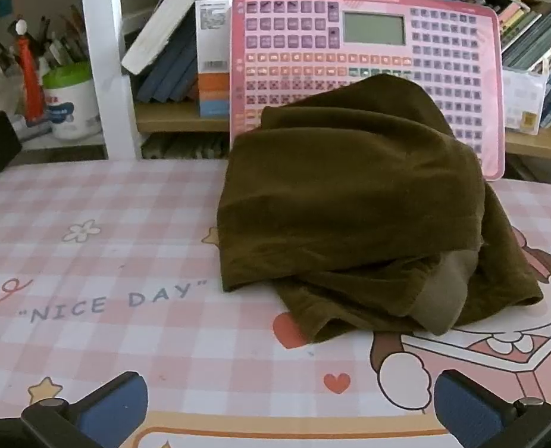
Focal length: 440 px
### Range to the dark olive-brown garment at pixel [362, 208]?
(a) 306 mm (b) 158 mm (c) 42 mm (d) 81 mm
a

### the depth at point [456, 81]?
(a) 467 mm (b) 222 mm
a

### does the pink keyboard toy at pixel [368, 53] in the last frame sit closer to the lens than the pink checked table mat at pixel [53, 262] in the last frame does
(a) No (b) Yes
a

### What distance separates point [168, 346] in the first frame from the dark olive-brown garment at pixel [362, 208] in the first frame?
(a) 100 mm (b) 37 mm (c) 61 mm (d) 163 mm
d

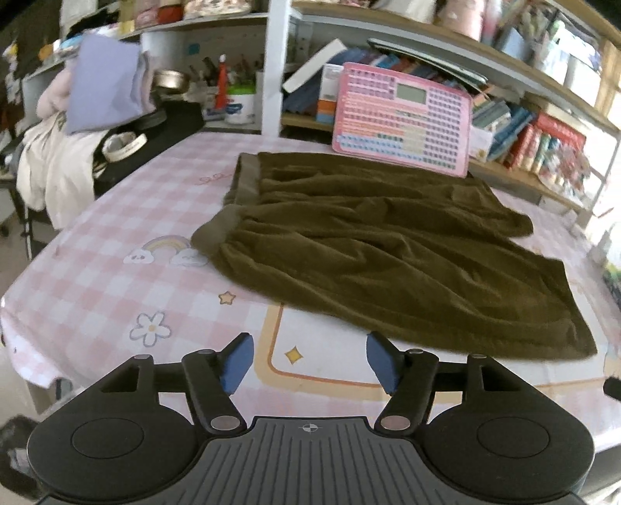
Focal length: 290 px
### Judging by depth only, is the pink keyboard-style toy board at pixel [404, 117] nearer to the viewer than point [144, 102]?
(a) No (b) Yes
a

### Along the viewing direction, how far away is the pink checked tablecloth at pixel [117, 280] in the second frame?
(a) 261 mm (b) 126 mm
a

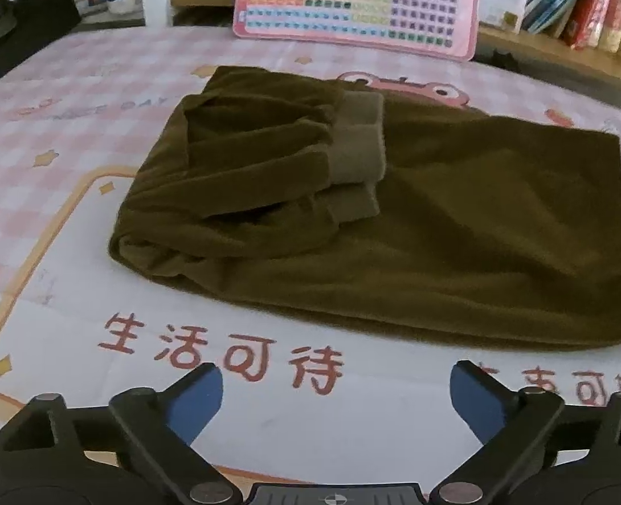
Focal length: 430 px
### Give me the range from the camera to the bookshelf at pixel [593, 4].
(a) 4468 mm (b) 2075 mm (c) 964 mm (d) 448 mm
d

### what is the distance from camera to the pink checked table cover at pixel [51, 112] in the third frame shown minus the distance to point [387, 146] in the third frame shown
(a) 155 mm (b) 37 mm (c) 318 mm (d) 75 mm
d

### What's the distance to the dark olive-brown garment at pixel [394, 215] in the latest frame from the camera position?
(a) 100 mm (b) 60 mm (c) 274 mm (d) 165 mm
c

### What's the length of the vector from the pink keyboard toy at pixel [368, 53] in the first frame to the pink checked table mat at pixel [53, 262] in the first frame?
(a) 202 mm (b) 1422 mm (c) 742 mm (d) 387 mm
d

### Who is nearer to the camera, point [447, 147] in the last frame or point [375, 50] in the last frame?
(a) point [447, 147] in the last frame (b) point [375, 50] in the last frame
a

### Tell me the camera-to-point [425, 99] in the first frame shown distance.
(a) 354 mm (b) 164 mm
a

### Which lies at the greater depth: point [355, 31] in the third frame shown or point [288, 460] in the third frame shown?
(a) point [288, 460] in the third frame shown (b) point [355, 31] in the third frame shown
b

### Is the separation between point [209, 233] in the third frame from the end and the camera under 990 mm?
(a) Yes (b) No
a

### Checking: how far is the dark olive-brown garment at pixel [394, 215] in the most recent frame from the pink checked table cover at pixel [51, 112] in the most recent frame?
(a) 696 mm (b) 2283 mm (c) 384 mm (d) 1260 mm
c

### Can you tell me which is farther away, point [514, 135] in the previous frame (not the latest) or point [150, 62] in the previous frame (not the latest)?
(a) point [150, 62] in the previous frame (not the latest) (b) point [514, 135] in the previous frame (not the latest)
b

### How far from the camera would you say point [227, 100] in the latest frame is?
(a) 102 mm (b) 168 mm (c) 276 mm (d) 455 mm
c

